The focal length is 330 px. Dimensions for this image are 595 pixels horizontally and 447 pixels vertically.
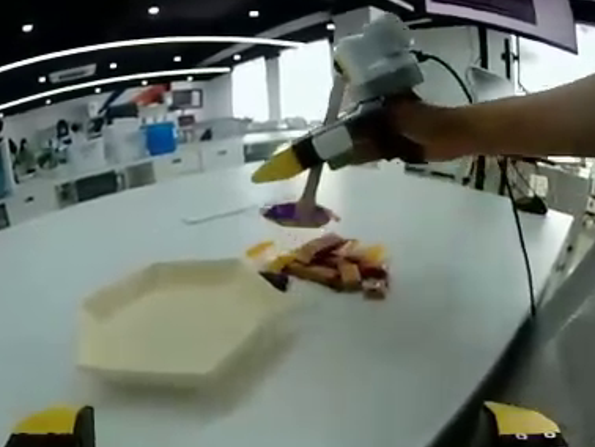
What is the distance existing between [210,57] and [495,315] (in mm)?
6798

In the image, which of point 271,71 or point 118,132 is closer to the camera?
point 118,132

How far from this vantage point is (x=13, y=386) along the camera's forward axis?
0.20 m

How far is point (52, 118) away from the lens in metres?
5.13

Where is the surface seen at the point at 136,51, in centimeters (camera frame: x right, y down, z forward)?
(-288.5, -329.0, 502.3)

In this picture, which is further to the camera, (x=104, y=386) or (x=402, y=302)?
(x=402, y=302)

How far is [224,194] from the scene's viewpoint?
0.87m

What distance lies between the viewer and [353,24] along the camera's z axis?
4.15 m

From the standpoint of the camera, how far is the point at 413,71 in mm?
259

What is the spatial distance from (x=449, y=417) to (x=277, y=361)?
0.15 m

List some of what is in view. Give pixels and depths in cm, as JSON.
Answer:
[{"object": "outstretched bare forearm", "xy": [553, 121], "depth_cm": 23.2}]

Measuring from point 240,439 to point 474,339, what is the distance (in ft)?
0.75

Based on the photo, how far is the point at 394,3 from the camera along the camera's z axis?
3.84 meters

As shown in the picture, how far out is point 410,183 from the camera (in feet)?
3.06

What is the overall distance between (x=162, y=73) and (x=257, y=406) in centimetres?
692.0

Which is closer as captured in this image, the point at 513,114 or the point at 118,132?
the point at 513,114

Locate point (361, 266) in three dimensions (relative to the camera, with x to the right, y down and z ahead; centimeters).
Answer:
(7.9, 5.2, 40.2)

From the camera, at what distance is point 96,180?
287.7 cm
